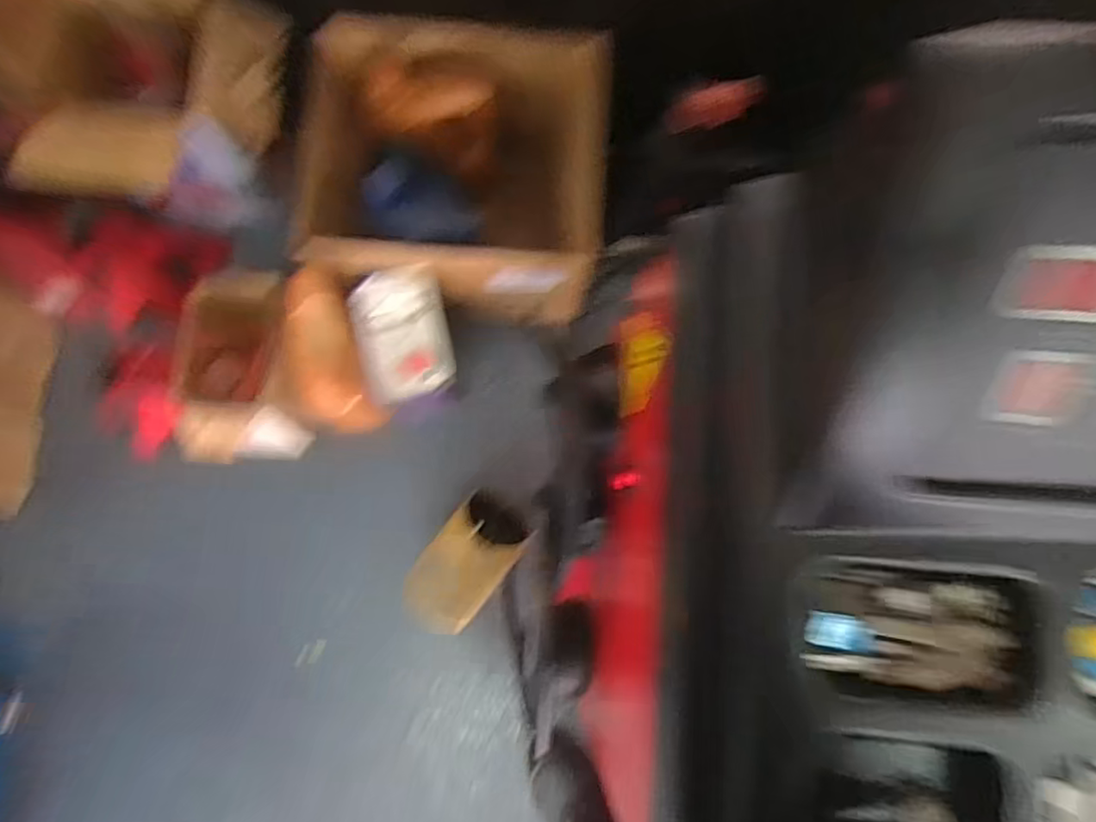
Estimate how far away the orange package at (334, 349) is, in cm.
92.6
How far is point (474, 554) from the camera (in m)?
0.880
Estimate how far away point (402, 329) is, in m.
0.909
